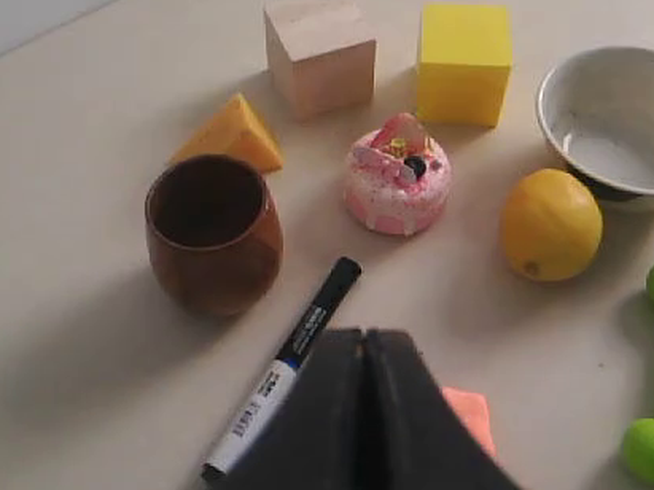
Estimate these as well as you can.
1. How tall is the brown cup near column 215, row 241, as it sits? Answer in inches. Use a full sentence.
The brown cup near column 215, row 241 stands 3.3 inches high.
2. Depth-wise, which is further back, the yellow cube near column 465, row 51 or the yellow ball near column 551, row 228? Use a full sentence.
Of the yellow cube near column 465, row 51 and the yellow ball near column 551, row 228, the one sitting further away is the yellow cube.
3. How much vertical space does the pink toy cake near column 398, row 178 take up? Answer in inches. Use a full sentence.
As it sits, the pink toy cake near column 398, row 178 is 2.2 inches tall.
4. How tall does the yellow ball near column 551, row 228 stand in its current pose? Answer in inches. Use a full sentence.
As it sits, the yellow ball near column 551, row 228 is 2.4 inches tall.
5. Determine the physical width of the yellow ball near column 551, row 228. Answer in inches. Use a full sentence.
The width of the yellow ball near column 551, row 228 is 2.2 inches.
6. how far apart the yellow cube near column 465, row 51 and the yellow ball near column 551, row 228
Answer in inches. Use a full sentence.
The estimated distance from the yellow ball near column 551, row 228 to the yellow cube near column 465, row 51 is 5.6 inches.
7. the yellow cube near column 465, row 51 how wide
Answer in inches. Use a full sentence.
The real-world width of the yellow cube near column 465, row 51 is close to 2.4 inches.
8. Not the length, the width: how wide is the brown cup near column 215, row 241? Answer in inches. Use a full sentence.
From the image, the width of the brown cup near column 215, row 241 is estimated at 2.9 inches.
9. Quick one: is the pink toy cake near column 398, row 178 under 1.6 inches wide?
no
